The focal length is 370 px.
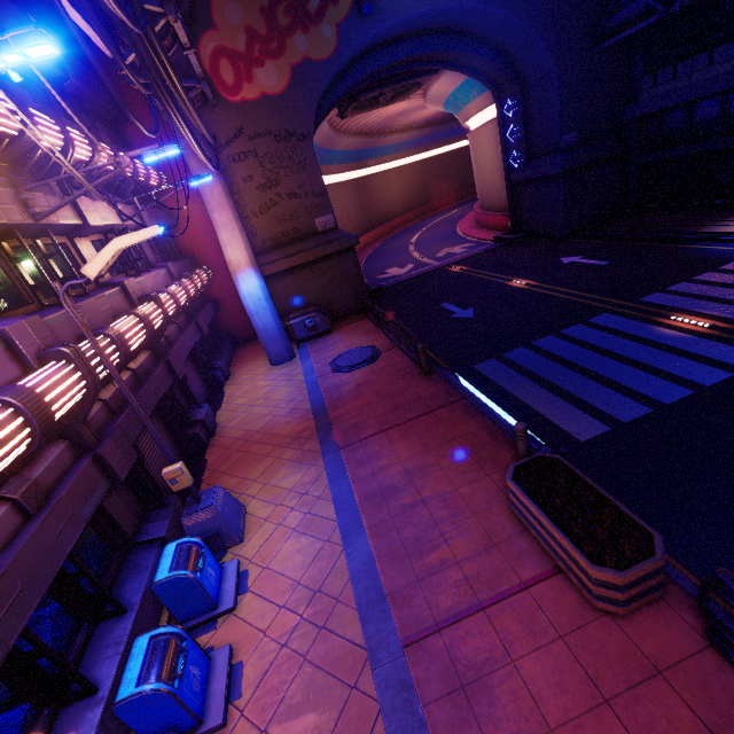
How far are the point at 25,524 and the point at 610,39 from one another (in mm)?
28065

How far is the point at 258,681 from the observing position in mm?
5281

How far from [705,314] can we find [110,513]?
1565 centimetres

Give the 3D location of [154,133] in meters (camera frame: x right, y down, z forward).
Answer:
(-5.83, -6.40, 10.06)

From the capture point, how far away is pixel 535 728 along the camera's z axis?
13.3 ft

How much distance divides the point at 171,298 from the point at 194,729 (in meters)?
11.0

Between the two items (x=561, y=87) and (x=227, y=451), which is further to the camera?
(x=561, y=87)

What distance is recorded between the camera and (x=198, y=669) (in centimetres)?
529

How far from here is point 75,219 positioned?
29.9 ft

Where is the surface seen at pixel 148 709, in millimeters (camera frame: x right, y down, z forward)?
(-2714, 4252, 4559)

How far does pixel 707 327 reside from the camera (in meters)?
9.94

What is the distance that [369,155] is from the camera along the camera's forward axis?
46.3m

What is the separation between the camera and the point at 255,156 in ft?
55.7

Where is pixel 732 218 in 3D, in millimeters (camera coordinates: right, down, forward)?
(16065, -6532, 16141)

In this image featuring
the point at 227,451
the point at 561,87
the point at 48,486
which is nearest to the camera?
the point at 48,486

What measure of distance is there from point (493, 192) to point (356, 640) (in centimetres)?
3145

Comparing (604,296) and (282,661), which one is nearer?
(282,661)

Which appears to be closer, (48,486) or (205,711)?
(205,711)

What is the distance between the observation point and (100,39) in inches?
326

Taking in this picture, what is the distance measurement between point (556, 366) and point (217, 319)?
17.7 meters

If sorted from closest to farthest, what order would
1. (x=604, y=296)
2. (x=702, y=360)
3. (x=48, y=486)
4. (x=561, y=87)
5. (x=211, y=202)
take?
(x=48, y=486), (x=702, y=360), (x=604, y=296), (x=211, y=202), (x=561, y=87)

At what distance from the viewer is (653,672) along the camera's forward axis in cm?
416

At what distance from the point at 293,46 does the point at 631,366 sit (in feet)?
60.0
